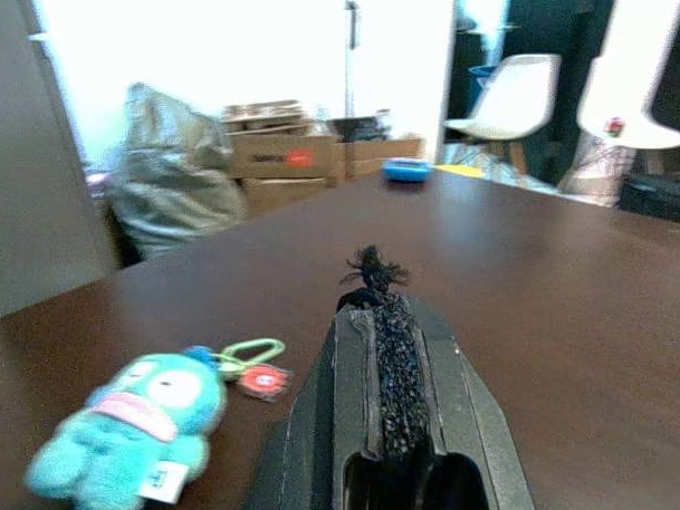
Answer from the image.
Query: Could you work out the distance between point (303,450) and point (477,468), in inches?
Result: Roughly 1.0 inches in a straight line.
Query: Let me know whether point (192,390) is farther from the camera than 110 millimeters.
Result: Yes
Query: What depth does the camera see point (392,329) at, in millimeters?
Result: Close to 87 millimeters.
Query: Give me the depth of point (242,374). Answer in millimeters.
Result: Its depth is about 292 millimeters.
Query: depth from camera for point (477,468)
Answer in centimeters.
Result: It's roughly 6.4 centimeters from the lens.
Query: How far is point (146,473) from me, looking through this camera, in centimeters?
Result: That's 19.7 centimeters.
